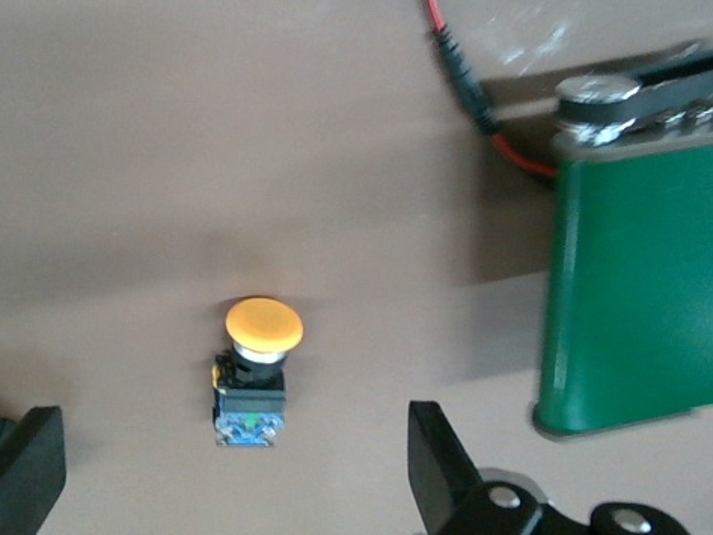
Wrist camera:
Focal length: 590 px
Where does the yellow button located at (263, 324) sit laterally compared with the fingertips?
right 4 millimeters
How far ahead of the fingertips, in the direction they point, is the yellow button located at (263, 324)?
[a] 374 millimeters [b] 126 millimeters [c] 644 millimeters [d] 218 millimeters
[b]
